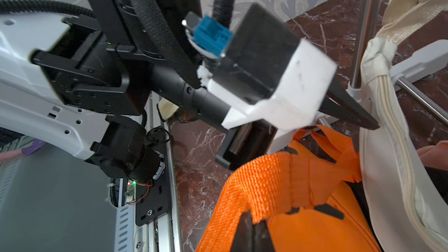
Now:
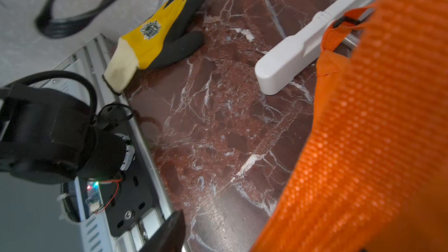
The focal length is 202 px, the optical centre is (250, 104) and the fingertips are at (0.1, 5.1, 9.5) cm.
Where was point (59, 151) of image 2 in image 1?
[129, 157]
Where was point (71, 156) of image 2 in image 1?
[133, 162]
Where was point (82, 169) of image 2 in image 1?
[133, 171]
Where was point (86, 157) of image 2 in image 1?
[137, 164]
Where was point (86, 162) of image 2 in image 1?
[136, 167]
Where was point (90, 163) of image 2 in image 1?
[137, 169]
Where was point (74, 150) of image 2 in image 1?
[135, 158]
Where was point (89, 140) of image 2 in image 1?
[142, 153]
